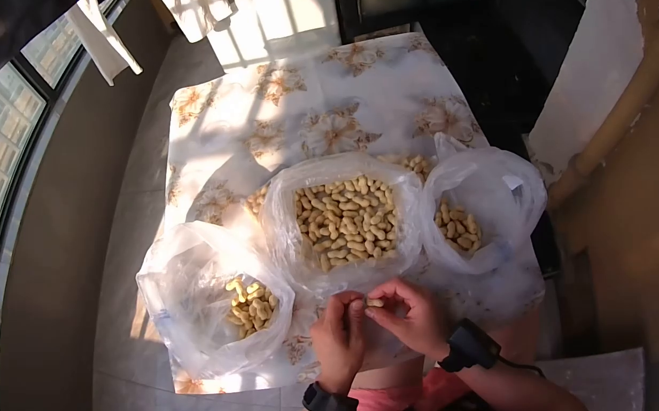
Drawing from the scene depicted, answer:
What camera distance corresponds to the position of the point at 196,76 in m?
1.527

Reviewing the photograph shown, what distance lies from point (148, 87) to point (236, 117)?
4.059 feet

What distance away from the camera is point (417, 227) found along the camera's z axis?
42.3 cm

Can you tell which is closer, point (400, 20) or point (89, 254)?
point (89, 254)

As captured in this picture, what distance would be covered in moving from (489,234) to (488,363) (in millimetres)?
207

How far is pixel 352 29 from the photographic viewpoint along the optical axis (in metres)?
1.229

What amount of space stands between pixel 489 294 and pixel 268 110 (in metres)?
0.519

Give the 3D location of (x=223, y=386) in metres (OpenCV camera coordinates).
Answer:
(-0.153, 0.280, 0.424)

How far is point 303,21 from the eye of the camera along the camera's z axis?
3.621ft

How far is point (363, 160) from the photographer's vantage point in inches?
16.08

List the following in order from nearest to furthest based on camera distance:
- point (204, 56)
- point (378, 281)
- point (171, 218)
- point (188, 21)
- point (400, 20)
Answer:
point (378, 281) < point (171, 218) < point (188, 21) < point (400, 20) < point (204, 56)

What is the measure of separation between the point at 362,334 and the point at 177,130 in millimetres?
553

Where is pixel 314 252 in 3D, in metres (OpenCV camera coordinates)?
(-0.022, 0.068, 0.469)

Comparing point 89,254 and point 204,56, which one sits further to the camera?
point 204,56

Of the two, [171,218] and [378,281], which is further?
[171,218]

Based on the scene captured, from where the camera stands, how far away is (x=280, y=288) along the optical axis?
438mm

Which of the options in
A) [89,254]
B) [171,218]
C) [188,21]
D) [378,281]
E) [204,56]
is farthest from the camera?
[204,56]

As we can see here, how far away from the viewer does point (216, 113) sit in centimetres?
64.2

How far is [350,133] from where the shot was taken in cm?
57.7

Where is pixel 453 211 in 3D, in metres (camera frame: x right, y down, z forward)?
(0.189, 0.012, 0.475)

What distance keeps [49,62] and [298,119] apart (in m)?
1.811

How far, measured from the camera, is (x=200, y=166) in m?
0.584

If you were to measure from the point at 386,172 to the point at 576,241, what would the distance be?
2.146 ft
